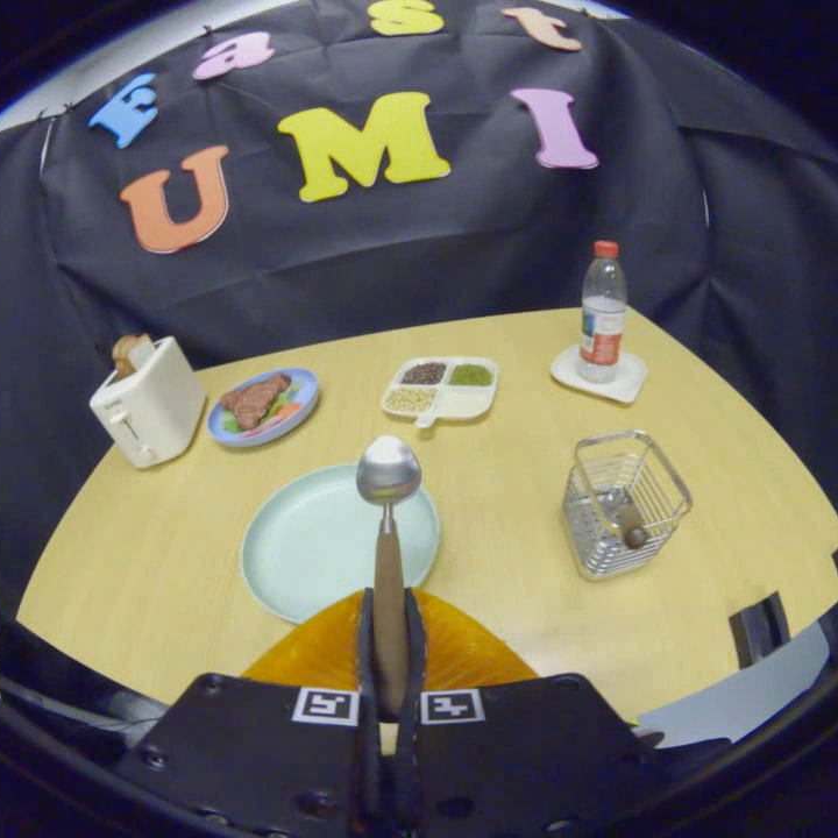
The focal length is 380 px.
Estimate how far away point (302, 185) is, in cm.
68.0
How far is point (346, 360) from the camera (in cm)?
71.0
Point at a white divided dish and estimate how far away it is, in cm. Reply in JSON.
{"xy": [462, 403], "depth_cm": 51.4}
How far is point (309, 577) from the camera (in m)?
0.33
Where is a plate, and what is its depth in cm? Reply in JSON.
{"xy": [312, 531], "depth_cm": 37.9}
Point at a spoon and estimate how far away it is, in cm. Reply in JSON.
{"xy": [389, 473], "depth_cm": 19.9}
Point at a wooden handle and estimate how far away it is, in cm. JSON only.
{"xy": [389, 618], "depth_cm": 11.5}
